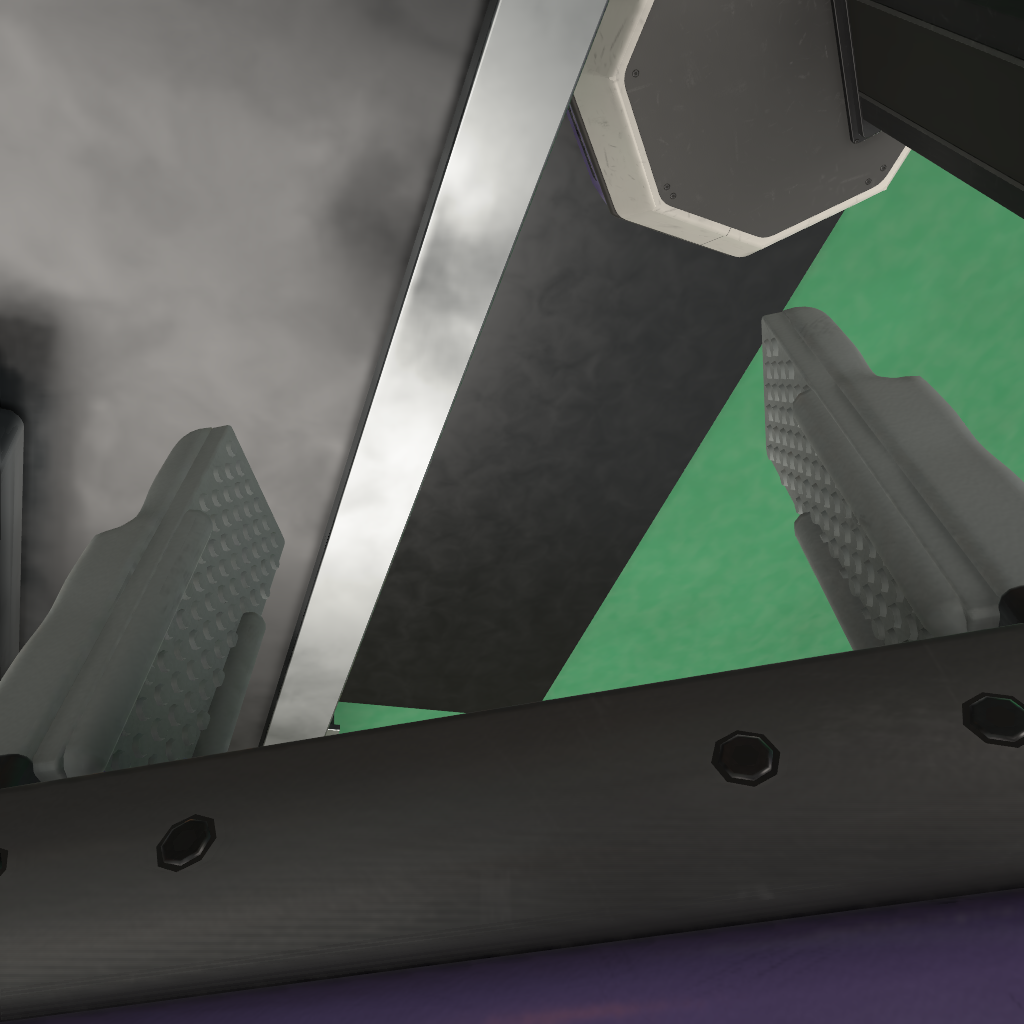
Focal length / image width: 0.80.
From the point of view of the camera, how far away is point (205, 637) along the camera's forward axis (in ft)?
0.413

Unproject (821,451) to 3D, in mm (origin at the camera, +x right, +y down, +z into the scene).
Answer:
(41, -8, 109)

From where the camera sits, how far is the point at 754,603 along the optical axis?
204.6 cm

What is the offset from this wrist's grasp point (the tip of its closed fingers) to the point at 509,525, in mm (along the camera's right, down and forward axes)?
(-4, 42, 1577)

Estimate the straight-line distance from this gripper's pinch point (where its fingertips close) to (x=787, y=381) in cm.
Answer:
5.1

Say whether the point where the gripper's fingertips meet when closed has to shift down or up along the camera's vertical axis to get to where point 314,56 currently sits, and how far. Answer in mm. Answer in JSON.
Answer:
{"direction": "up", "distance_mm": 205}

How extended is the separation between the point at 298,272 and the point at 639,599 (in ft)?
5.234

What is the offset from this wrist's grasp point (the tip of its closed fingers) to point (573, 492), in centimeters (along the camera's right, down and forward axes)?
(12.8, -2.6, 154.6)

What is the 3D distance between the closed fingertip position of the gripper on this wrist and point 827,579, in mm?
62

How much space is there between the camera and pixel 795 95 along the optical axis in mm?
1003

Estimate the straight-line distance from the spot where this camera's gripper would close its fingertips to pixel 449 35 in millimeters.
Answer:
330

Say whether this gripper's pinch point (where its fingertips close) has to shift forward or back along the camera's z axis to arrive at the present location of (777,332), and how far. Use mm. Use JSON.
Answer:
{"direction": "back", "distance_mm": 19}

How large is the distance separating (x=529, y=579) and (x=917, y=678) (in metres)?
1.790

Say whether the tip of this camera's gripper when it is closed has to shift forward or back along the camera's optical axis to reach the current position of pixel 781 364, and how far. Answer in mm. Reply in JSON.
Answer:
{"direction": "back", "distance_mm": 22}

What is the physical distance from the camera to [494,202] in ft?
1.432

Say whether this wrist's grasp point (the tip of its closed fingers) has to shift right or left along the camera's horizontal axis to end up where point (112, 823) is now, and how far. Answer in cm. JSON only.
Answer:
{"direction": "left", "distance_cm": 3.1}

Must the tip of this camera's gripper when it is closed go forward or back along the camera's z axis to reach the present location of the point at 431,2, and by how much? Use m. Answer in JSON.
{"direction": "forward", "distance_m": 0.237}

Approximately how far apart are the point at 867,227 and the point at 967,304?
302 millimetres

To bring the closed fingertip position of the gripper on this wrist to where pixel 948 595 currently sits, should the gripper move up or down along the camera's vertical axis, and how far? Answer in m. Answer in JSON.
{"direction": "down", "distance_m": 0.022}

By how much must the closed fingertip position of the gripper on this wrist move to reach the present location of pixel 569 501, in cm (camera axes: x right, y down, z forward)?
(12.1, -0.8, 156.1)
